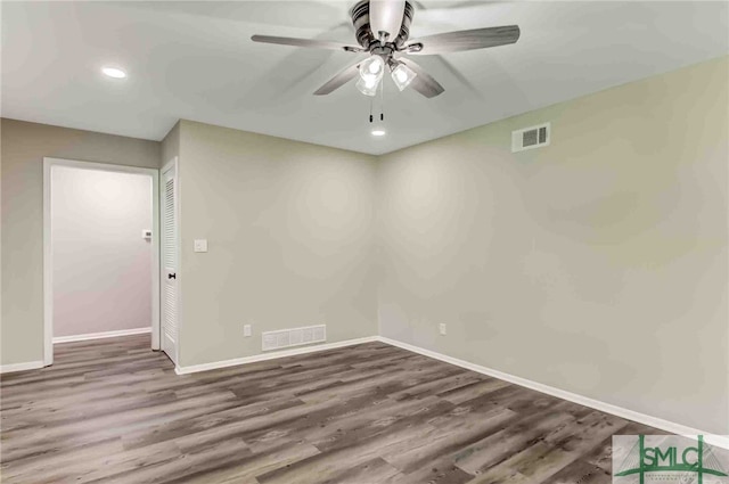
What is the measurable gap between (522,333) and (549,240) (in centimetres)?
90

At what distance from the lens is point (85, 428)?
2.68m

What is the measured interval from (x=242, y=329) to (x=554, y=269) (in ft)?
10.5

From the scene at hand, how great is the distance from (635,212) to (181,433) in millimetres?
3626

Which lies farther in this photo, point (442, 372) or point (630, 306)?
point (442, 372)

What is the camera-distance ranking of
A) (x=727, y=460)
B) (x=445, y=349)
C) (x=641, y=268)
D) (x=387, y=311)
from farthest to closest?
1. (x=387, y=311)
2. (x=445, y=349)
3. (x=641, y=268)
4. (x=727, y=460)

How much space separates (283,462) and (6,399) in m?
2.60

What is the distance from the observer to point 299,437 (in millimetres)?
2578

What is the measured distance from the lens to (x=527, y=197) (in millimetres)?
3576

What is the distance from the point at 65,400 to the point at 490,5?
4183 mm

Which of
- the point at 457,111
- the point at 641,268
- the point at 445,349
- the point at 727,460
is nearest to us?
the point at 727,460

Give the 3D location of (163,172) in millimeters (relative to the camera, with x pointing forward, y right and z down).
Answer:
(4523, -2359, -815)

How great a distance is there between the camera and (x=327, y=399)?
3.23 meters

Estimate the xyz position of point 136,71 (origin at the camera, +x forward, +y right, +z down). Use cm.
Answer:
(276, -163, -122)

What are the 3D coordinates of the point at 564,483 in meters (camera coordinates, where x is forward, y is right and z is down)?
(2.09, 1.09, 1.31)

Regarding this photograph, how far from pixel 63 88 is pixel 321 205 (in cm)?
268

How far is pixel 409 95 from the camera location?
317 centimetres

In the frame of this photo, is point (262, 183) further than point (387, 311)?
No

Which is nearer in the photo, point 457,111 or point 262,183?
point 457,111

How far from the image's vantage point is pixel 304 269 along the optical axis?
4.68m

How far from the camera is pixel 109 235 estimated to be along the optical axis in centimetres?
555

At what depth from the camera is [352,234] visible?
5.11 metres

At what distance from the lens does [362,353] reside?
15.1 feet
